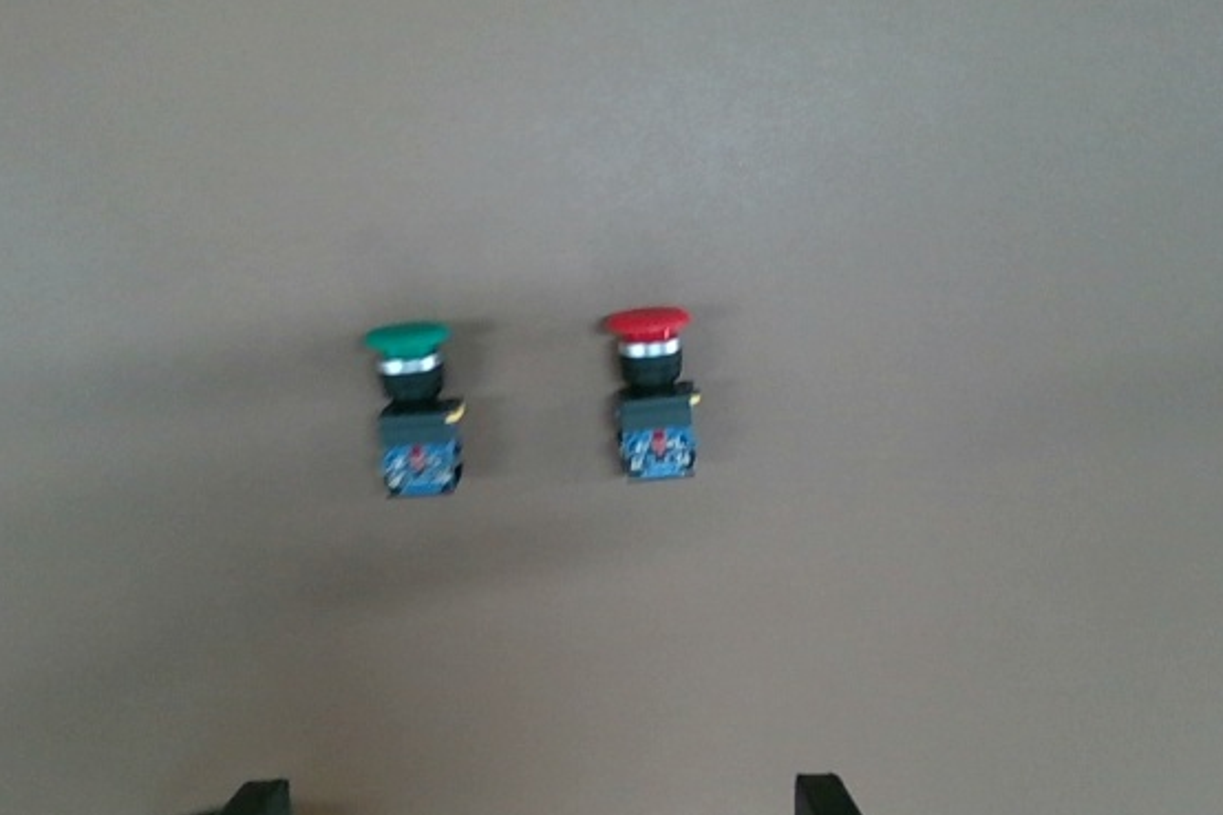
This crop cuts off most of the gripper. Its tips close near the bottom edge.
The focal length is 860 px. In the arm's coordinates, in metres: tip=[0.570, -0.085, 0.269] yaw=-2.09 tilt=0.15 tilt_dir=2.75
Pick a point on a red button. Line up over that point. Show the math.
Red button: at (652, 403)
Where the gripper would land: (562, 456)
Error right in the picture ≈ 0.042 m
Error up in the picture ≈ 0.031 m
Picture right, in the arm's axes = (cos(yaw), sin(yaw)) = (cos(-2.09), sin(-2.09)) = (-0.496, -0.868)
Picture up, in the arm's axes = (-sin(yaw), cos(yaw)) = (0.868, -0.496)
Move = error right × picture right + error up × picture up = 0.042 × (-0.496, -0.868) + 0.031 × (0.868, -0.496) = (0.006, -0.052) m
New position = tip + move = (0.570, -0.085) + (0.006, -0.052) = (0.576, -0.137) m
Distance to move = √(0.006² + (-0.052)²) = 0.052 m
Lined up before the move (within 0.02 m)? 0.052 ≥ 0.02, so no
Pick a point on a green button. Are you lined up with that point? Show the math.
Green button: at (413, 411)
Where the gripper would land: (562, 456)
Error right in the picture ≈ -0.068 m
Error up in the picture ≈ 0.028 m
Picture right, in the arm's axes = (cos(yaw), sin(yaw)) = (cos(-2.09), sin(-2.09)) = (-0.496, -0.868)
Picture up, in the arm's axes = (-sin(yaw), cos(yaw)) = (0.868, -0.496)
Move = error right × picture right + error up × picture up = -0.068 × (-0.496, -0.868) + 0.028 × (0.868, -0.496) = (0.058, 0.045) m
New position = tip + move = (0.570, -0.085) + (0.058, 0.045) = (0.628, -0.040) m
Distance to move = √(0.058² + 0.045²) = 0.073 m
Lined up (within 0.02 m)? 0.073 ≥ 0.02, so no
